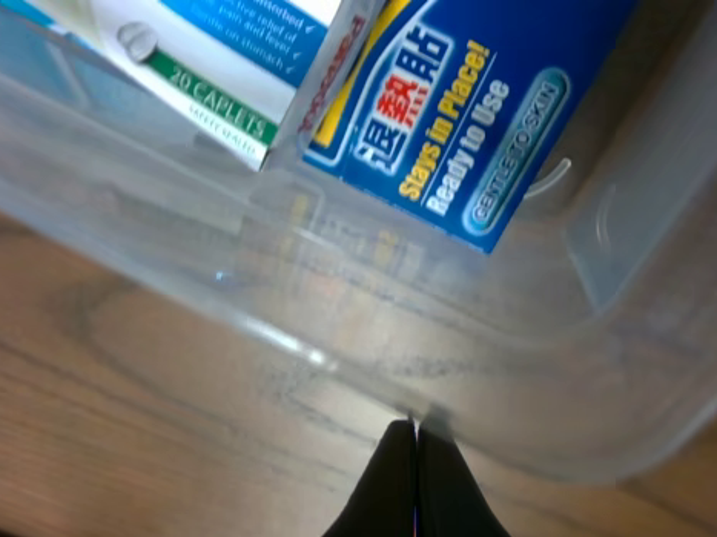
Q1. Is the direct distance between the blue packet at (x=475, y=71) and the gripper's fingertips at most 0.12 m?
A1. Yep

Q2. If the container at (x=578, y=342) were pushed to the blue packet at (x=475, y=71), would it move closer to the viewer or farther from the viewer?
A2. Closer

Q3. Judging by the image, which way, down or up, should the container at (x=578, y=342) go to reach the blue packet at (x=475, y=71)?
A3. Up

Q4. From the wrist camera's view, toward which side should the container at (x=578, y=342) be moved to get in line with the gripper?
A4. Left

